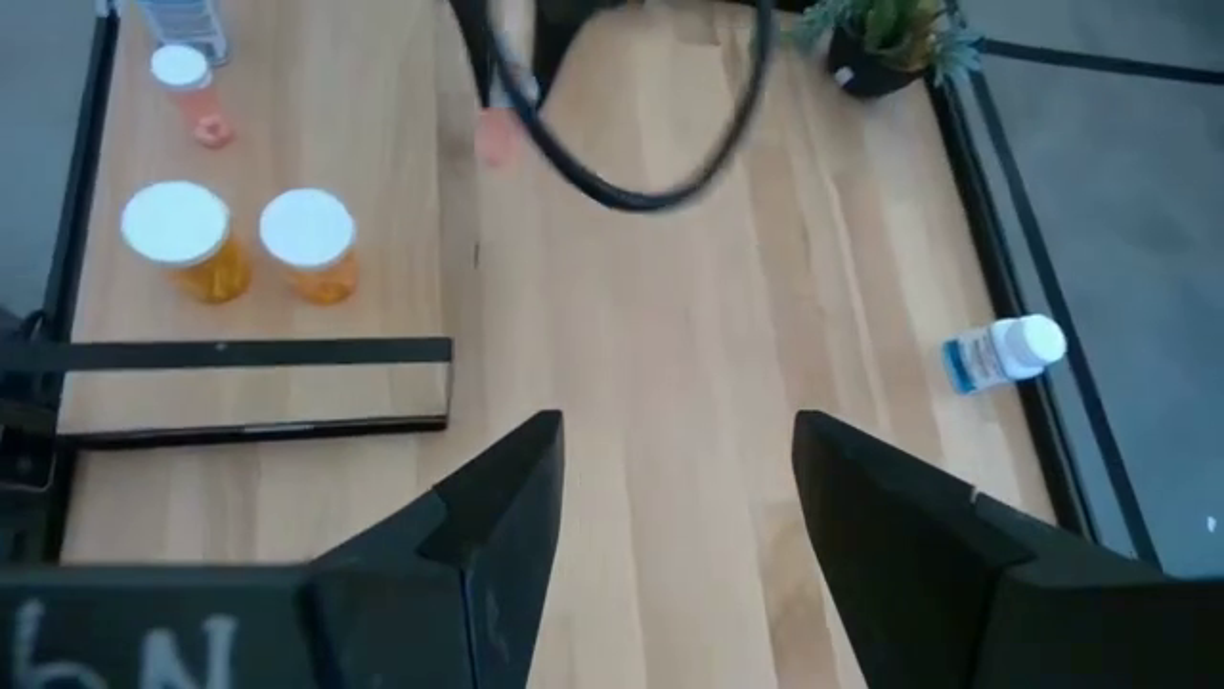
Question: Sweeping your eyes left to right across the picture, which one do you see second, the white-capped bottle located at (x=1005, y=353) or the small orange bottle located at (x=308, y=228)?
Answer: The white-capped bottle.

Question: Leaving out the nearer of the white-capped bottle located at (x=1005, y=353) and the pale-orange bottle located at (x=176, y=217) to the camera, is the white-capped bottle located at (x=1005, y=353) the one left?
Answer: Yes.

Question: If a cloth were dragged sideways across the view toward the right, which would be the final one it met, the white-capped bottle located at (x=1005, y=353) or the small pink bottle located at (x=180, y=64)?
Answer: The white-capped bottle.

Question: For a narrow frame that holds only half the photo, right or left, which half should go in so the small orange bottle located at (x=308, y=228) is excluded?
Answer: Right.

